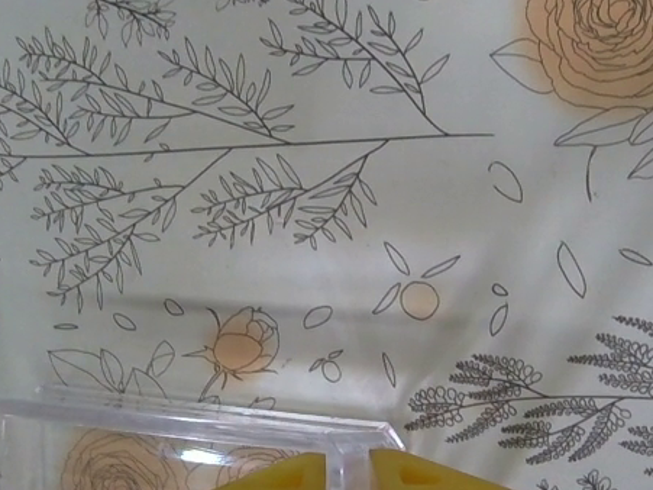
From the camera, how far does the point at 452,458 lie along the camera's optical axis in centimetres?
13.3

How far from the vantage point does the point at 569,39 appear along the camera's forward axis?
0.124 metres

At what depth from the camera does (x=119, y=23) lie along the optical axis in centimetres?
15.3

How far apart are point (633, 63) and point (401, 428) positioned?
0.322 ft

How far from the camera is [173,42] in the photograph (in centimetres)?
14.9

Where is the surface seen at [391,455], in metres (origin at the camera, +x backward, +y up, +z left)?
(-0.086, -0.033, -0.010)

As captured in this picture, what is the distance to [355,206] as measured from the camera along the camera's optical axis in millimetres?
138

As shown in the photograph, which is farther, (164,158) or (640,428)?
(164,158)

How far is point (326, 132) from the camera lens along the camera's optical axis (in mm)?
139

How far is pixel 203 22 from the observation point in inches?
5.77

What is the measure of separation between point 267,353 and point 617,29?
111 mm

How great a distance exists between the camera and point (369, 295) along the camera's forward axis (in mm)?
137

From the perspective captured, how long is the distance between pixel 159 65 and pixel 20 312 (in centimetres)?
8.1

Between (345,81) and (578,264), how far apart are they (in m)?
0.069

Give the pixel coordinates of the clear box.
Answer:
[94, 445]

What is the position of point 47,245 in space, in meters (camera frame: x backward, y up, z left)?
(-0.161, 0.000, 0.078)

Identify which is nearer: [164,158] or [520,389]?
[520,389]
